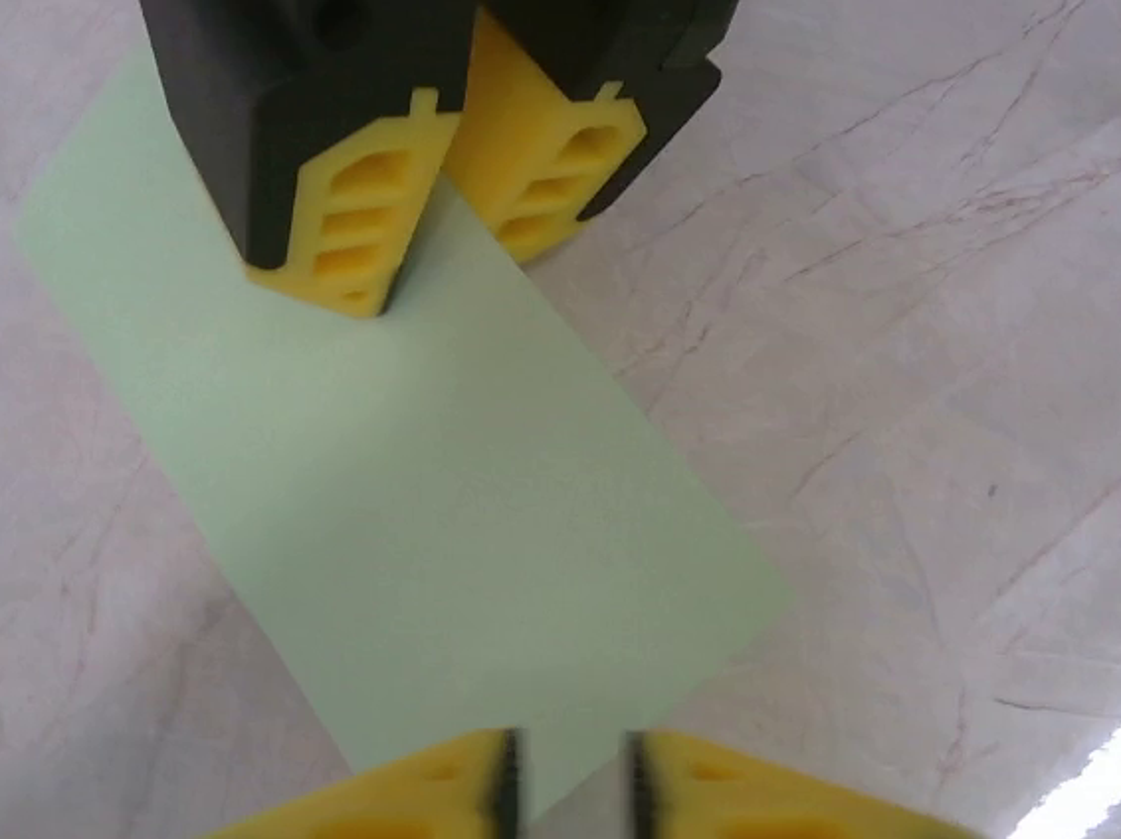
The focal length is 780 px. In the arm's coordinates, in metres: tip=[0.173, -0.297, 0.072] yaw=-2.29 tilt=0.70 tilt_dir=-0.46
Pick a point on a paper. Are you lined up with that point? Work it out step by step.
Paper: at (462, 535)
Going straight down, the gripper lands at: (636, 726)
Gap right in the image ~ -0.026 m
Gap up in the image ~ 0.034 m
Image right, in the arm's axes = (cos(yaw), sin(yaw)) = (cos(-2.29), sin(-2.29)) = (-0.659, -0.752)
Image up, in the arm's axes = (-sin(yaw), cos(yaw)) = (0.752, -0.659)
Move = gap right * image right + gap up * image up = -0.026 * (-0.659, -0.752) + 0.034 * (0.752, -0.659) = (0.043, -0.003) m
New position = tip + move = (0.173, -0.297) + (0.043, -0.003) = (0.216, -0.300) m
Length of the move = sqrt(0.043**2 + (-0.003)**2) = 0.043 m
Lined up (within 0.02 m)? 0.043 >= 0.02, so no
